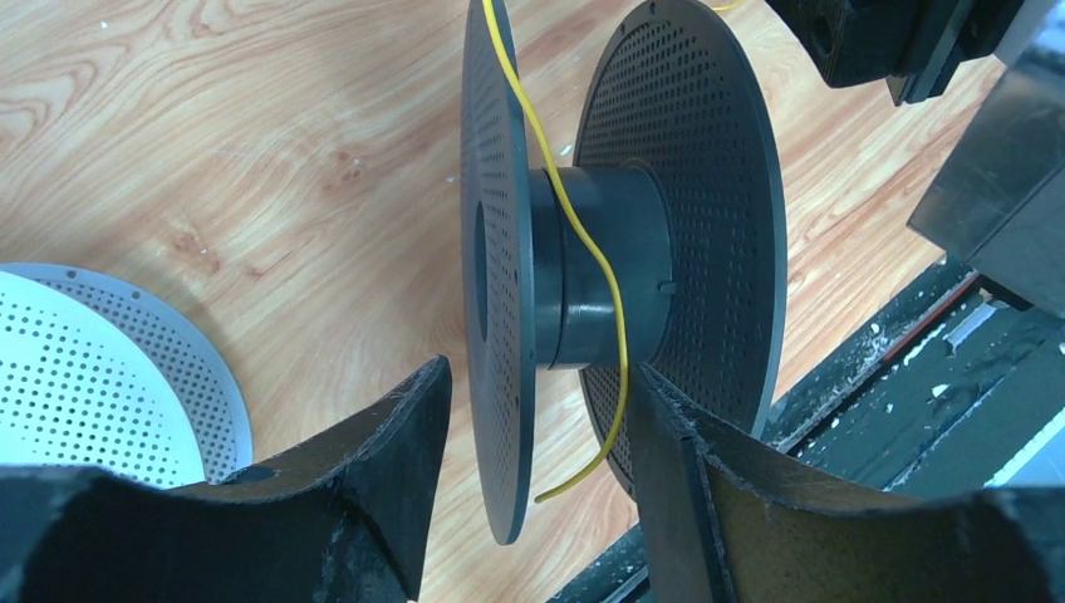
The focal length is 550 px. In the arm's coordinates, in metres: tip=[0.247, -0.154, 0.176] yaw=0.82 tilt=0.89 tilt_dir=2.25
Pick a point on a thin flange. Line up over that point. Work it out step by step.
Thin flange: at (675, 106)
Where the gripper would land: (488, 333)
Gap right in the picture ~ 0.045 m
Gap up in the picture ~ 0.081 m
Picture right, in the arm's axes = (cos(yaw), sin(yaw)) = (cos(0.82), sin(0.82)) = (0.682, 0.731)
Picture up, in the arm's axes = (-sin(yaw), cos(yaw)) = (-0.731, 0.682)
Move = gap right * picture right + gap up * picture up = 0.045 * (0.682, 0.731) + 0.081 * (-0.731, 0.682) = (-0.029, 0.088) m
Target = tip + move = (0.247, -0.154) + (-0.029, 0.088) = (0.218, -0.066) m
Length of the move = sqrt((-0.029)**2 + 0.088**2) = 0.093 m
Lined up before the move (within 0.02 m)? 0.093 >= 0.02, so no
